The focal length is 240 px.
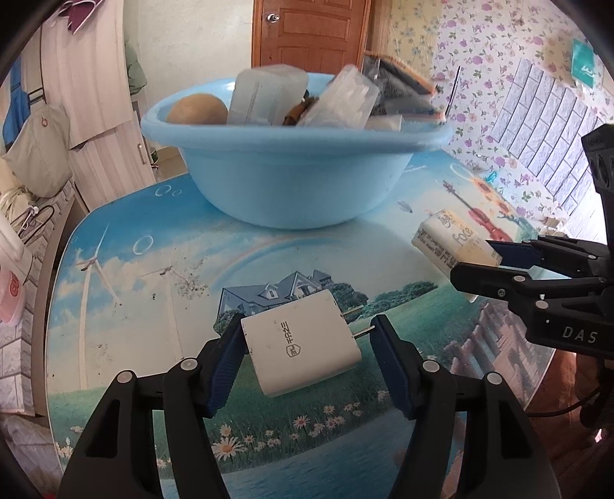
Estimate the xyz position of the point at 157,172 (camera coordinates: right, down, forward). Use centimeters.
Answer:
(-88.6, -50.2, 111.7)

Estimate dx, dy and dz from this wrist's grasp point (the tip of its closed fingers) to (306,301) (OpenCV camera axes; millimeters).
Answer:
(-1, -14, -20)

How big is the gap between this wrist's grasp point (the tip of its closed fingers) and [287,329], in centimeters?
3.0

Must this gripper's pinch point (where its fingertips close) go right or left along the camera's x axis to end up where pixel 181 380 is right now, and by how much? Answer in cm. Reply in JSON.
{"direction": "left", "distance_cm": 4.2}

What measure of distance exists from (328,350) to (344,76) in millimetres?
135

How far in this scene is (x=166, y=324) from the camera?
0.414ft

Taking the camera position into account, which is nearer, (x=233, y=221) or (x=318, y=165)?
(x=318, y=165)

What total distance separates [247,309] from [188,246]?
2.97 inches

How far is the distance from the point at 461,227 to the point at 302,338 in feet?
0.418

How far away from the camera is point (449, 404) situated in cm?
5.2

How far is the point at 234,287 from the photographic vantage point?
5.85 inches

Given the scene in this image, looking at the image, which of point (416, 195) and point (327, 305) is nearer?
point (327, 305)

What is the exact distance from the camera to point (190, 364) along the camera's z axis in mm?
72

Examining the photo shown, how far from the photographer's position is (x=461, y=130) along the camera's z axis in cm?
108.7

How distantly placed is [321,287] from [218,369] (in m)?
0.091

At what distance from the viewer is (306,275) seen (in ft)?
0.518

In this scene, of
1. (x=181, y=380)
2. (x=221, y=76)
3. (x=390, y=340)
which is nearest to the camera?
(x=181, y=380)

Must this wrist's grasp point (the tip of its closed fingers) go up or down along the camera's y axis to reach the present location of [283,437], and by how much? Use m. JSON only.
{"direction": "down", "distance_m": 0.056}

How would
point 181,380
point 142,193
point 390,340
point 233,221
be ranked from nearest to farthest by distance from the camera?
1. point 181,380
2. point 390,340
3. point 233,221
4. point 142,193

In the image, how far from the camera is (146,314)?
0.128m

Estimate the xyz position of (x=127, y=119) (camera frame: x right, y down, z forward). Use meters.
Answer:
(-0.615, -0.471, 0.519)

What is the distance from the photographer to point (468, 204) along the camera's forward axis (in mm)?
240

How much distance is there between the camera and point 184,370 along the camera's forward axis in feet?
0.223

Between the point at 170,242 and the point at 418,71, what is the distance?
0.760 ft

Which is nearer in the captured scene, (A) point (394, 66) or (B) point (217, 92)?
(A) point (394, 66)

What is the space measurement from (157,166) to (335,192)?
1.507 metres

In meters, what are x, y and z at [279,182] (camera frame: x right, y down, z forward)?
(-0.016, -0.041, 0.125)
